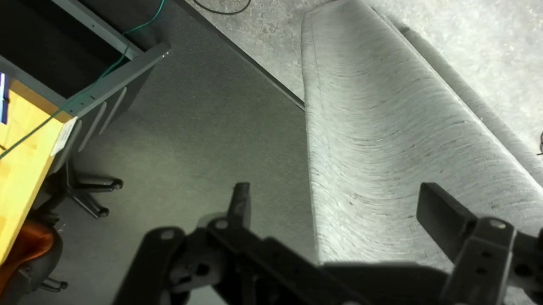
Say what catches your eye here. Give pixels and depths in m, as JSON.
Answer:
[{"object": "pale yellow tabletop", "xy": [21, 178], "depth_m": 1.085}]

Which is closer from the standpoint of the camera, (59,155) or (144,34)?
(59,155)

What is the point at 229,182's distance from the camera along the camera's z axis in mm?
1963

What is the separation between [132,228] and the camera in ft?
7.731

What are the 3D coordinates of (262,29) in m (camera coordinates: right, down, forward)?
(-0.047, -0.563, 1.420)

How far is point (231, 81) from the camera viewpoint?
1.583 metres

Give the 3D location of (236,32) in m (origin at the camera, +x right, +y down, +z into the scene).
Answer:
(-0.169, -0.560, 1.443)

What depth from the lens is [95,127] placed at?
1337 millimetres

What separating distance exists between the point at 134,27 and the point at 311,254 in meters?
1.775

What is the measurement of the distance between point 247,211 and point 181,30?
152.8 cm

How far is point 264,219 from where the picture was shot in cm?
209.0

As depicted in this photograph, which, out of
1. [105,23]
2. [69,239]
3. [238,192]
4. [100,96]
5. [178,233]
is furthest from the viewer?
[69,239]

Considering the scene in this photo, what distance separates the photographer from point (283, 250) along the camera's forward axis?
0.093 meters

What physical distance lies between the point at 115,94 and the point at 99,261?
200.7cm

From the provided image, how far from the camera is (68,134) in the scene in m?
1.013

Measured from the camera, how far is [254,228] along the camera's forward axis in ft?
7.073

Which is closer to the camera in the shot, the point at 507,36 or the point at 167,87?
the point at 507,36

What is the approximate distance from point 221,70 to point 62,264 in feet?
8.095
